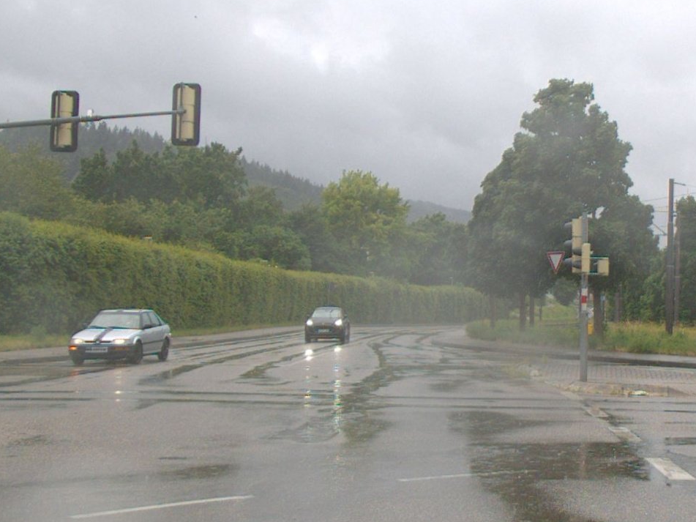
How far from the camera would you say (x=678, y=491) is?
9581mm

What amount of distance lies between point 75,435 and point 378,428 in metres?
3.51

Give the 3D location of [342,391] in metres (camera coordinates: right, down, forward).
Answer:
(-0.09, 2.19, 20.95)

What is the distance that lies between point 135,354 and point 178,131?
6759 millimetres

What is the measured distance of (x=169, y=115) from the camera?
27.0 meters

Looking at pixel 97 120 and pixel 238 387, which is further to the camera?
pixel 97 120

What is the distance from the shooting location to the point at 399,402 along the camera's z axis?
1872cm

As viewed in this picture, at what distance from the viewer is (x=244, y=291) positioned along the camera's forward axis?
75.0m

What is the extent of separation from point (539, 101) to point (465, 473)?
115ft

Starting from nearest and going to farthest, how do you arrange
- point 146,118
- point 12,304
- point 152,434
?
1. point 152,434
2. point 146,118
3. point 12,304

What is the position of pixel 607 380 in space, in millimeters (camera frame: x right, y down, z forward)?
(5503, 2415, 24735)

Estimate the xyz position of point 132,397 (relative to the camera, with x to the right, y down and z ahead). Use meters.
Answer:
(-3.46, 2.12, 19.53)

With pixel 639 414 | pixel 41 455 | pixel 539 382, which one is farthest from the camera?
pixel 539 382

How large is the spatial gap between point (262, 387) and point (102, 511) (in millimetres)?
12728

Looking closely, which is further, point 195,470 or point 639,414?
point 639,414

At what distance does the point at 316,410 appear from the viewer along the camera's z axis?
16993 mm

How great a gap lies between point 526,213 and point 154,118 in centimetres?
1882

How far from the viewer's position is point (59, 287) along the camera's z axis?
43.2m

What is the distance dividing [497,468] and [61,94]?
19.7 metres

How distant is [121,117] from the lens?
89.7 ft

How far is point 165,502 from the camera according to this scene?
9.10 meters

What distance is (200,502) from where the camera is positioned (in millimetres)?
9052

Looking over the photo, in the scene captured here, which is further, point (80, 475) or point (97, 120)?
point (97, 120)
